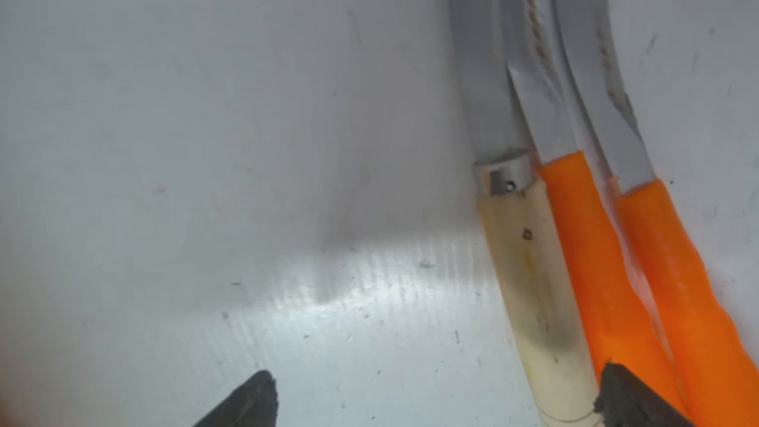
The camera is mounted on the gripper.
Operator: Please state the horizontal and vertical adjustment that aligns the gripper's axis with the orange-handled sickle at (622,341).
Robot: Move the gripper 6.6 cm right and 0.2 cm up.
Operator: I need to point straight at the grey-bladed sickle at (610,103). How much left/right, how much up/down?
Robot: Needs 5.6 cm right and 6.8 cm up to point at the grey-bladed sickle at (610,103).
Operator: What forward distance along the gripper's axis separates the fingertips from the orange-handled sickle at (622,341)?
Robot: 1.3 cm forward.
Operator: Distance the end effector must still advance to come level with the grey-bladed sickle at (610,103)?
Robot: 3.6 cm ahead.
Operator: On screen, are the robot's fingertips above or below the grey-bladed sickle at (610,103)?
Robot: The robot's fingertips appear below the grey-bladed sickle at (610,103) in the picture.
